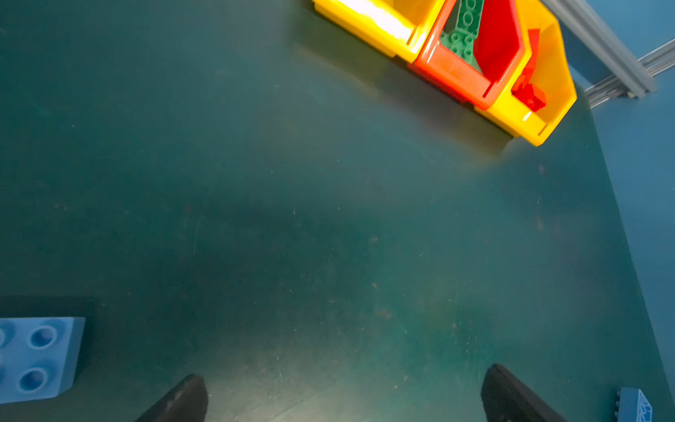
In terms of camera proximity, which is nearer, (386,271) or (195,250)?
(195,250)

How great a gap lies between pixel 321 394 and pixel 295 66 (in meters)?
0.253

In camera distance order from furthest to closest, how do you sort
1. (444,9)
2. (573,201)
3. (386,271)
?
1. (573,201)
2. (444,9)
3. (386,271)

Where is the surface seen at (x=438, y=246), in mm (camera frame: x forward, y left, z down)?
(281, -104, 36)

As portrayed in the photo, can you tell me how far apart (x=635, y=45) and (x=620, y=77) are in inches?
2.81

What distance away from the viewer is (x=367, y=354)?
0.210 m

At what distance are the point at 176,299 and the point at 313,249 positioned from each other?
0.095 metres

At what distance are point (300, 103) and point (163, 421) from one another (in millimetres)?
224

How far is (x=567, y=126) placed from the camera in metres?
0.553

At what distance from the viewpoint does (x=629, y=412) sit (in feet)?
1.141

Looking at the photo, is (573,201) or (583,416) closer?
(583,416)

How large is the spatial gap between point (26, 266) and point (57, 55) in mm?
118

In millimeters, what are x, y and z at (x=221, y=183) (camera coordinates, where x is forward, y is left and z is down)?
(192, 81, -17)

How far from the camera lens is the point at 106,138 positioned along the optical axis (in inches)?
6.57

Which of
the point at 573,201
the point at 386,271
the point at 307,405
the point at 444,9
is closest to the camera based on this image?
the point at 307,405

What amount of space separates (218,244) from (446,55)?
29.2 cm

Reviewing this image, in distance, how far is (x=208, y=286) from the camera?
0.560 feet

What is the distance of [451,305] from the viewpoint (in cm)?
26.9

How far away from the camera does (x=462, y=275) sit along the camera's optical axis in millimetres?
288

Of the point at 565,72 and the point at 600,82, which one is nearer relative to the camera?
the point at 565,72

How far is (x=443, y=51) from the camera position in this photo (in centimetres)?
30.0

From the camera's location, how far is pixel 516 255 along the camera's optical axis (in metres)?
0.347

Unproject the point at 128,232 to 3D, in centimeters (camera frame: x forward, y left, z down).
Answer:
(15.9, 12.2, 1.2)
